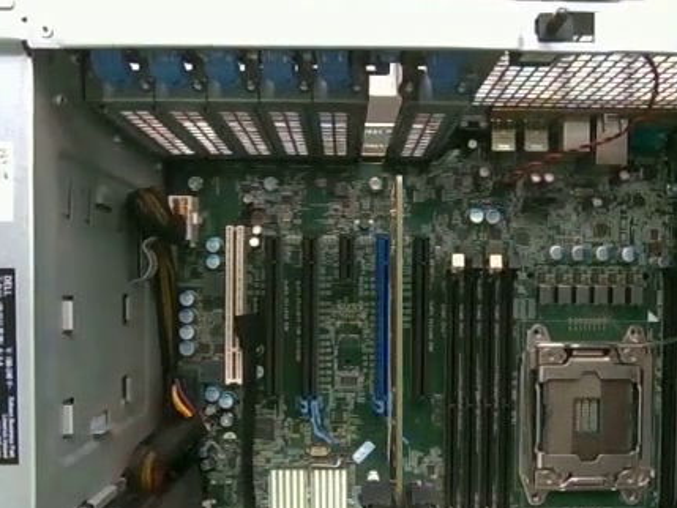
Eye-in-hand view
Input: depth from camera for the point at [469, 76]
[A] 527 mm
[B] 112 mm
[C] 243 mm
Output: [C] 243 mm
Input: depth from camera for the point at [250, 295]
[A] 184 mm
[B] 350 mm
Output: [B] 350 mm
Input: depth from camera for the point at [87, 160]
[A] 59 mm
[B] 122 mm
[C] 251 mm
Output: [C] 251 mm
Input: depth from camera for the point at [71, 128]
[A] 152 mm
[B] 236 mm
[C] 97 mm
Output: [B] 236 mm
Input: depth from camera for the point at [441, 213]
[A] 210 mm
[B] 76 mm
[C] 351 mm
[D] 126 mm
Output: [C] 351 mm
